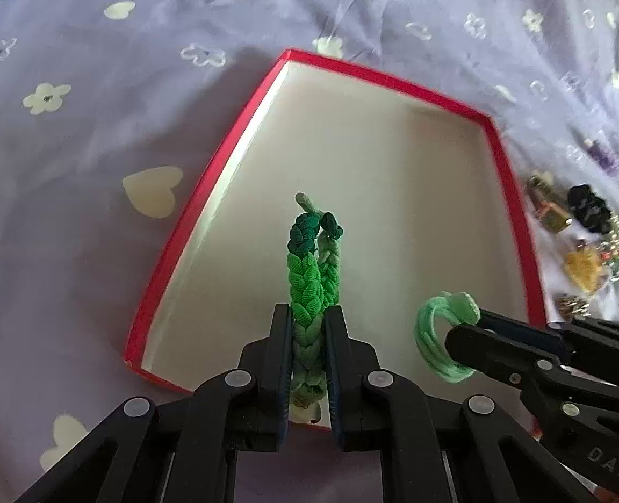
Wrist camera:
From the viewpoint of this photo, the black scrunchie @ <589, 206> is 266 millimeters away.
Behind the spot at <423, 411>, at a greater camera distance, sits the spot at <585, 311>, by 141 millimeters.
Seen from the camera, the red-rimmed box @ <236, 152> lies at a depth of 204 millimeters.
